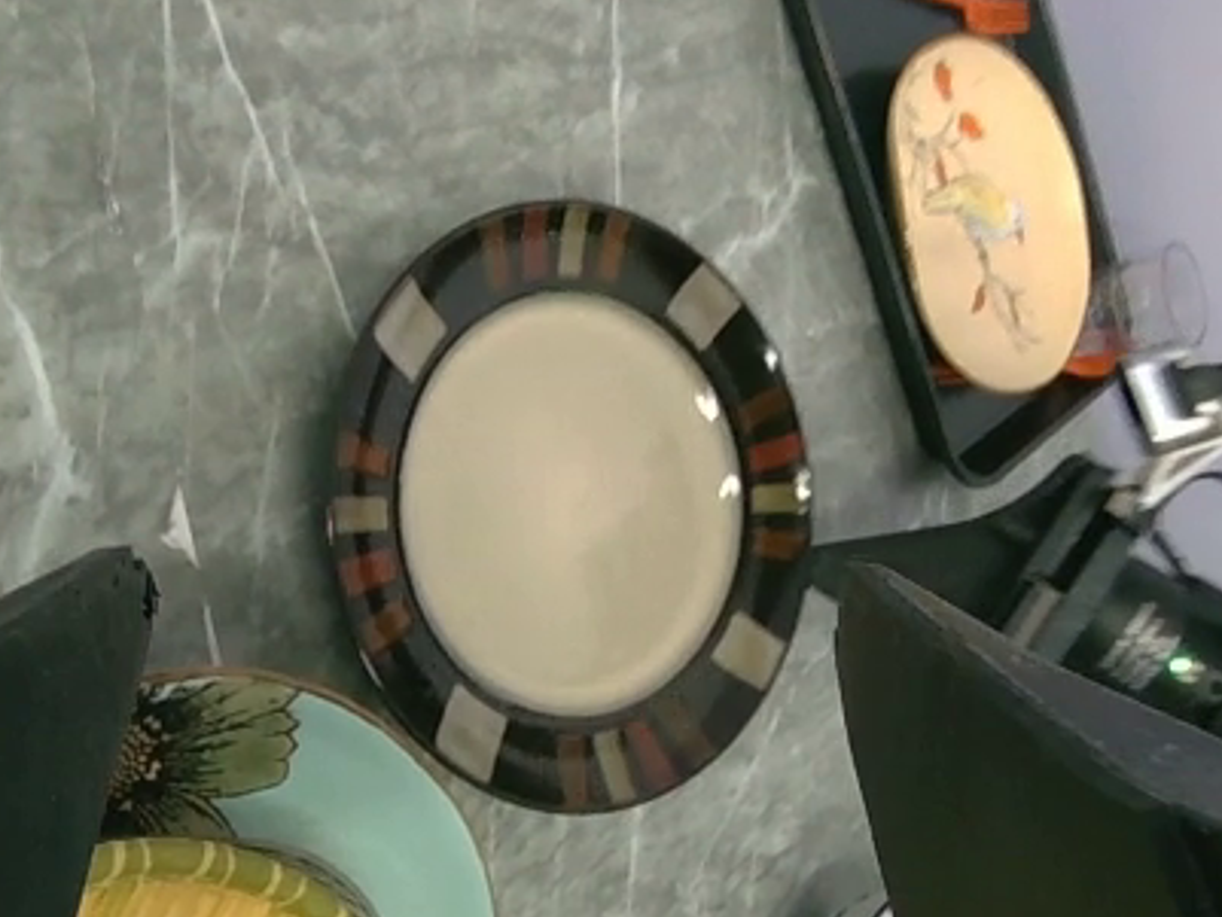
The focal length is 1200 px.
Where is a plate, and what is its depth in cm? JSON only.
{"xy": [574, 513], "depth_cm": 46.7}
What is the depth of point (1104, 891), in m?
0.08
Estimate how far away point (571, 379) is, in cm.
46.9
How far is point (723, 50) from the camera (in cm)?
56.9
